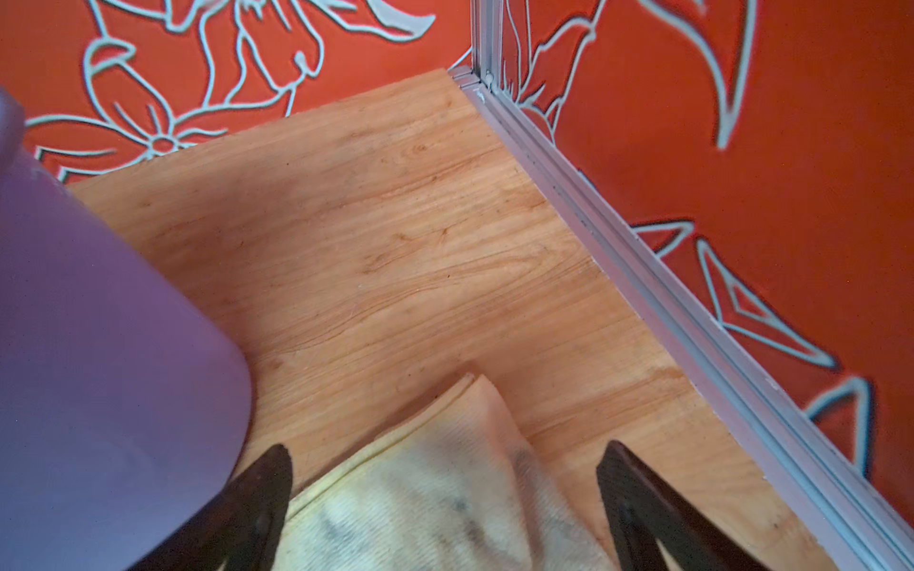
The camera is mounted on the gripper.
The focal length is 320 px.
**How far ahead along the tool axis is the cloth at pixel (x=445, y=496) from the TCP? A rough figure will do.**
Roughly 5 cm.

